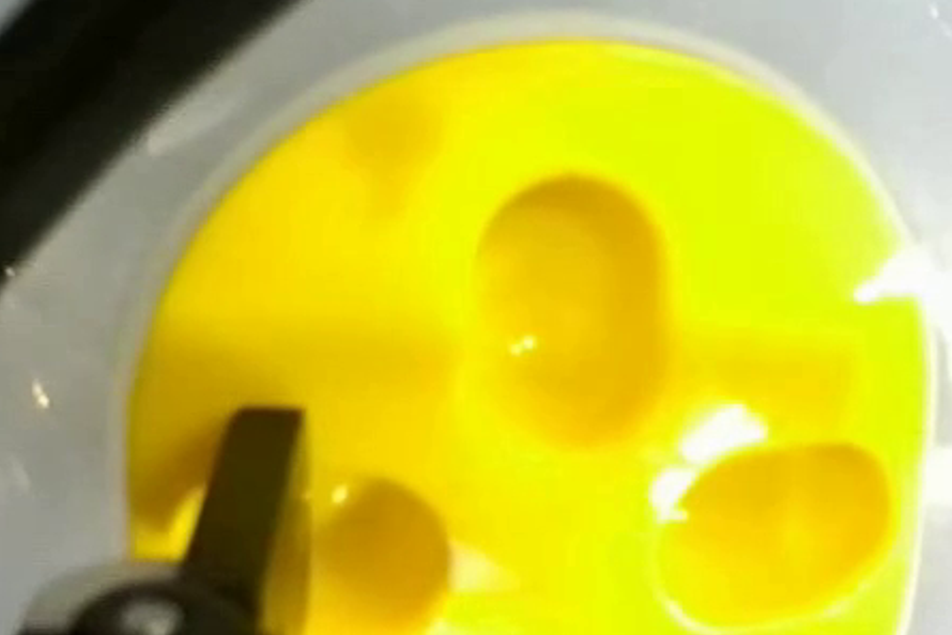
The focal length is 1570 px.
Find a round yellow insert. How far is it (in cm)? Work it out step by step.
Position in the image: (550, 503)
Edges: (206, 218), (908, 553)
Span in pixels = sqrt((908 - 206)^2 + (553 - 218)^2) = 778 px
Actual span: about 8.8 cm
Distance from the camera = focal length * actual span / span in pixels = 1570 * 8.8 / 778 = 17.8 cm
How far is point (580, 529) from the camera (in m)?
0.173
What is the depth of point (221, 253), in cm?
16.6
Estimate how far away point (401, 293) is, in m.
0.167
